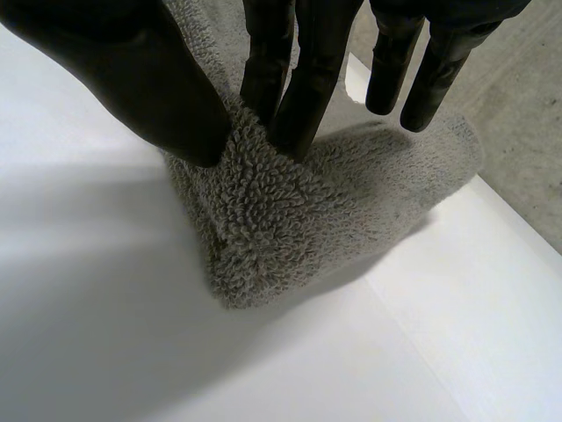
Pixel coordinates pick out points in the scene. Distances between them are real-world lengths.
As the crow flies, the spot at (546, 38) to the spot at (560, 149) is 0.177 m.
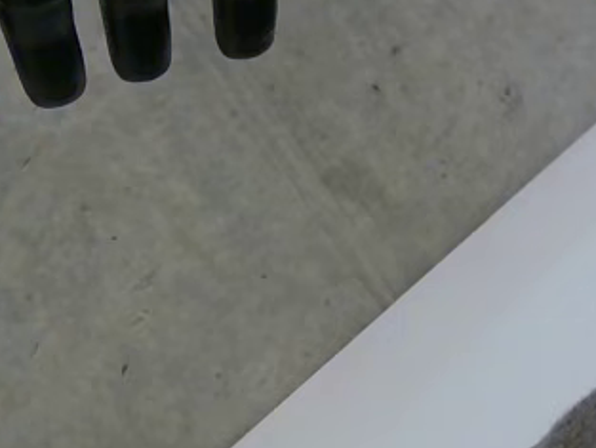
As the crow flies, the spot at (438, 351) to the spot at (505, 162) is 0.274 m.
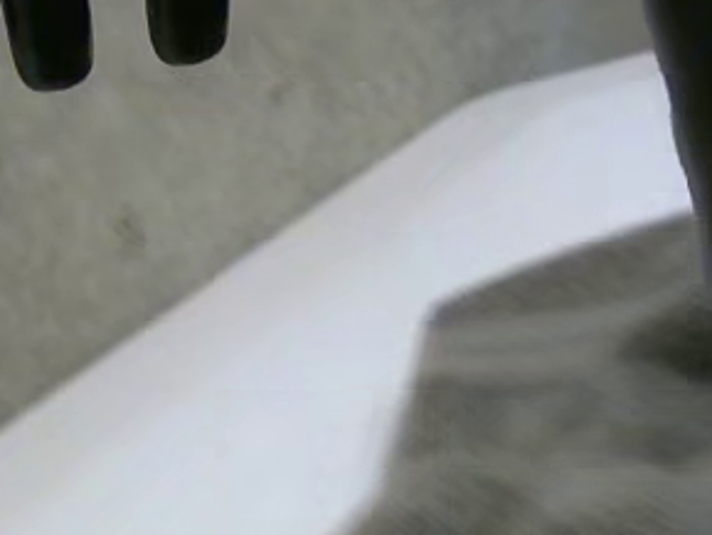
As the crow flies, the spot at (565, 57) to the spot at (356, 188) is 0.384 m.
